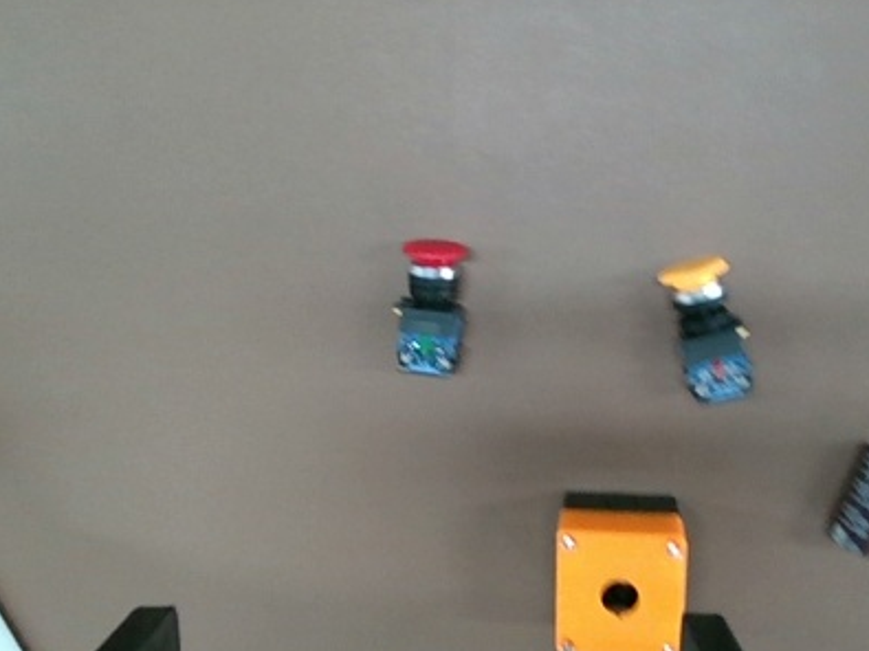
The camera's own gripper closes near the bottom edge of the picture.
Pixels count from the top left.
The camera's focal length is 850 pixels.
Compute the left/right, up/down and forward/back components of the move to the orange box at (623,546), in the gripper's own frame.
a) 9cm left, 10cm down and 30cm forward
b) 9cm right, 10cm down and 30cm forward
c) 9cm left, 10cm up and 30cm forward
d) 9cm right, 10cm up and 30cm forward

b

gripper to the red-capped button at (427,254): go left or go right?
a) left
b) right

a

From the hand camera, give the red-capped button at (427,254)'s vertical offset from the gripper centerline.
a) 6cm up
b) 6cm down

a

